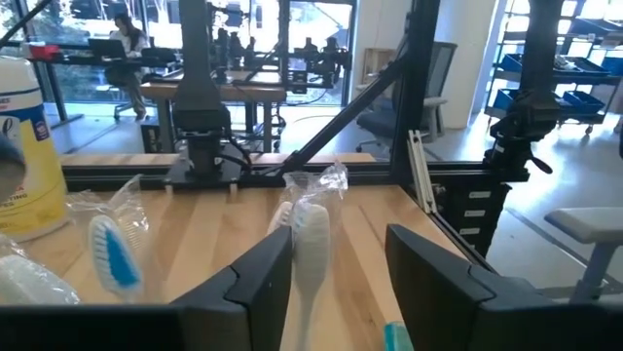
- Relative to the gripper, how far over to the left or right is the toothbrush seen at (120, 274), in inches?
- Left: 3.3 in
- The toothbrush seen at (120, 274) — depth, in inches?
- 4.7 in
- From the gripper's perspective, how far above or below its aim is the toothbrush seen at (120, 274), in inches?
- Down: 0.8 in
